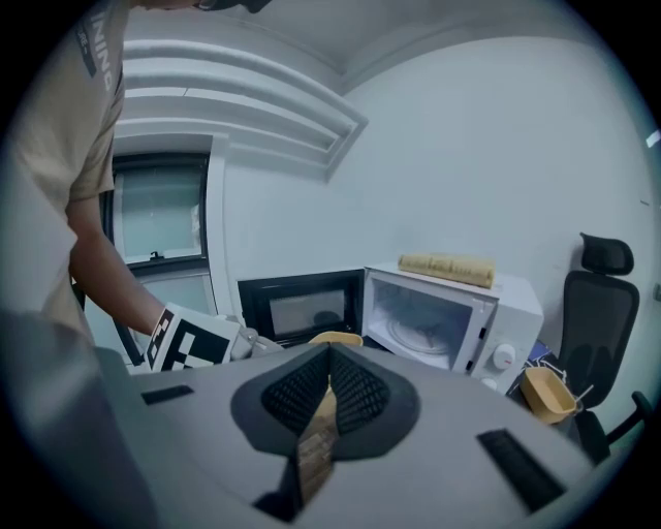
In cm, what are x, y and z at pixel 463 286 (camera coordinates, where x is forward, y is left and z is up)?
(24.9, -25.4, -4.3)

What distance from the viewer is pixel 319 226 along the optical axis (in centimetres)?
142.4

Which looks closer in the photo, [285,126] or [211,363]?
[211,363]

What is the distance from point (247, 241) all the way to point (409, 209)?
44.46 inches

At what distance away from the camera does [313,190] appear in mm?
1334

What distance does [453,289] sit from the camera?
10.14 inches

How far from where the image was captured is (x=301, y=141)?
117.3cm

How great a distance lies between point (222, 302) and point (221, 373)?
3.910 feet

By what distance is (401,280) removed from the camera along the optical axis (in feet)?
1.188

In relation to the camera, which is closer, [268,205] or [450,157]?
[450,157]

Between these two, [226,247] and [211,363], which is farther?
[226,247]

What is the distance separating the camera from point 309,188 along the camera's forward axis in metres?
1.305

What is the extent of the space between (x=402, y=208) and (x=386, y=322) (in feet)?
2.409

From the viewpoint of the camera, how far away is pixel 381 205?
40.06 inches

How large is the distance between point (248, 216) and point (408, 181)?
111.8 centimetres

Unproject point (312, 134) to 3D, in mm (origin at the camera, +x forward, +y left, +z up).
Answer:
(1183, 186, 1193)

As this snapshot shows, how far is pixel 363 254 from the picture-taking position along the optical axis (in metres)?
1.189
